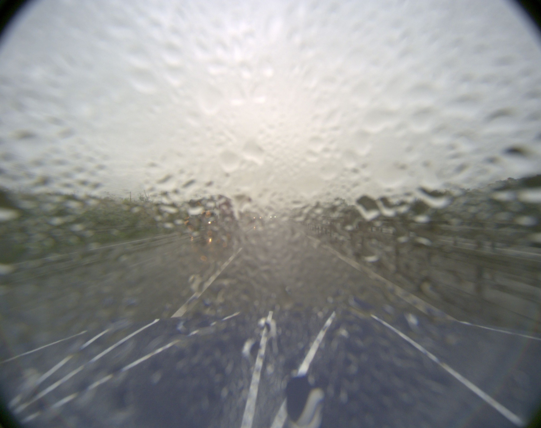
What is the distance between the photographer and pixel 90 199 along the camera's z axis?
2170cm

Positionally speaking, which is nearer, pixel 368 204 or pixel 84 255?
pixel 84 255

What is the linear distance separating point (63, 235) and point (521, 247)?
2182 cm

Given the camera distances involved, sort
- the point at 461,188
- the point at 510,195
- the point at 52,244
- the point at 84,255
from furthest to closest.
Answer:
the point at 461,188
the point at 510,195
the point at 52,244
the point at 84,255

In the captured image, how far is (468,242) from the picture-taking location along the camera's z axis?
410 centimetres

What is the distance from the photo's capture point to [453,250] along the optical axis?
786 centimetres

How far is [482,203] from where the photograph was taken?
87.9ft

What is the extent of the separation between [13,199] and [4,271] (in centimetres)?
1412

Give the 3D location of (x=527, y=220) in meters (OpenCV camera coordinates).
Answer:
(28.81, 0.47, 21.42)

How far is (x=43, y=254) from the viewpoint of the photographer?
980 centimetres

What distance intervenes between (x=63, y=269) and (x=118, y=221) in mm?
15601

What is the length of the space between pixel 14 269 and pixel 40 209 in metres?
11.9

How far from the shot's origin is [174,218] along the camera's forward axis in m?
32.0

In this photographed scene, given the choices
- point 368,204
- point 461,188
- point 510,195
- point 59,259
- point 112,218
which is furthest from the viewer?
point 368,204

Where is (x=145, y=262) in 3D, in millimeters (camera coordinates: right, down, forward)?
(-4569, 1671, 6910)

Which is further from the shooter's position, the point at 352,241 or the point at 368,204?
the point at 368,204

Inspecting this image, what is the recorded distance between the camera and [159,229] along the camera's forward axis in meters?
20.8

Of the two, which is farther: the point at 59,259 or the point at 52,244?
the point at 52,244

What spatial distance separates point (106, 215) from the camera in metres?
19.6

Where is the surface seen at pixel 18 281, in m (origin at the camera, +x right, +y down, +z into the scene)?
(-6.93, 1.78, 5.20)

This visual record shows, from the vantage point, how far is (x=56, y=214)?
15.1 m

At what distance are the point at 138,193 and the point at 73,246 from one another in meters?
21.0

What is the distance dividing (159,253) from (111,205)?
20565 mm
